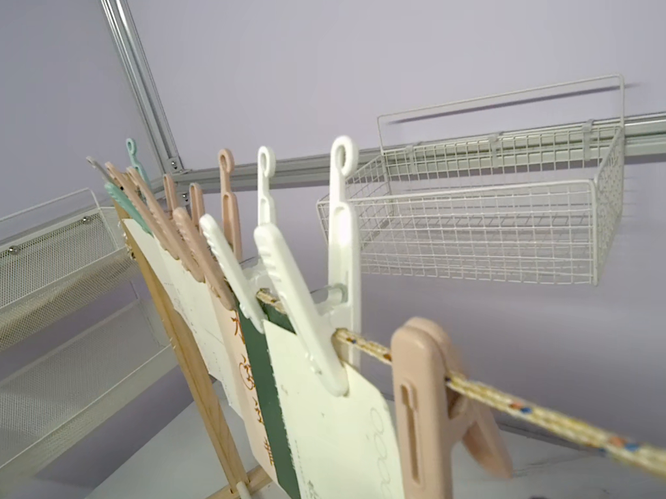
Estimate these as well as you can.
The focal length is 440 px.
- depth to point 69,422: 59.2 centimetres
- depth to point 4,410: 63.4 centimetres
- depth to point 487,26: 47.0 centimetres
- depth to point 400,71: 54.0 centimetres
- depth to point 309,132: 65.4 centimetres
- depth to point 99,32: 77.4 centimetres
